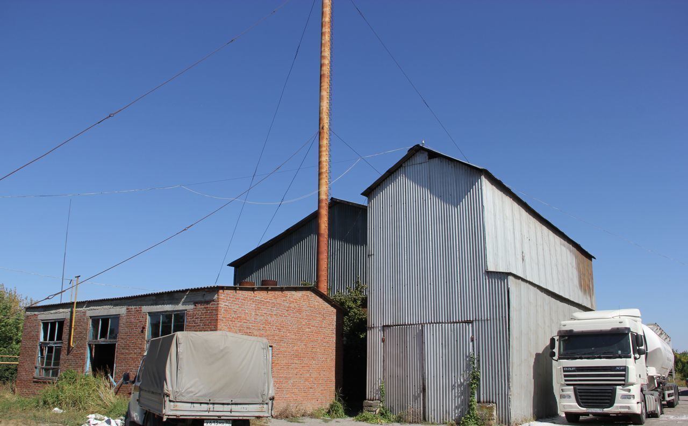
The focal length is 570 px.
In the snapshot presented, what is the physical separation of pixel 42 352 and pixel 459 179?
19.4 m

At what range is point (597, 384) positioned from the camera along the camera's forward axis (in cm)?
1766

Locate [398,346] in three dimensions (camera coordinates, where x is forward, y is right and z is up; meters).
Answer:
(21.20, 2.04, -4.99)

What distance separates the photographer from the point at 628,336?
17.9 m

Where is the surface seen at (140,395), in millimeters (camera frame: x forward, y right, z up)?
(13680, -4898, -4387)

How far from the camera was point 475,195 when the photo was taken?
67.7 feet

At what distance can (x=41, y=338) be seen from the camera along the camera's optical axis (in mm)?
25203

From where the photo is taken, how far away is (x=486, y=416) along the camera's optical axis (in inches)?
714

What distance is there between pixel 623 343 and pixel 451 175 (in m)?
8.15

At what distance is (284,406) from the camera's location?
777 inches

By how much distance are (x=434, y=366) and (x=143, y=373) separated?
10.2 m

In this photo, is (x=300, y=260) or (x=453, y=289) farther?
(x=300, y=260)

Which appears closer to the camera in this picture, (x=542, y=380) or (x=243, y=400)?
(x=243, y=400)

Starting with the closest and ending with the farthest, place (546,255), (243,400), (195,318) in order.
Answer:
(243,400)
(195,318)
(546,255)

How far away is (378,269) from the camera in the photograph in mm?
22641

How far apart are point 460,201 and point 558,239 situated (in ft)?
32.9

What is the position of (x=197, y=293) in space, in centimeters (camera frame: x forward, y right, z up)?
(1920, -495, -271)

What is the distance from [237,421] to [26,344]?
18.2 metres

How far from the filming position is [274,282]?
22.5 m

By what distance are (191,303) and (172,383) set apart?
784 cm

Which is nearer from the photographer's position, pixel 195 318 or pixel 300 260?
pixel 195 318

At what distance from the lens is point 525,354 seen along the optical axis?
19578 mm

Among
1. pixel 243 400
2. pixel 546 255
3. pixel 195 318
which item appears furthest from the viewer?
pixel 546 255
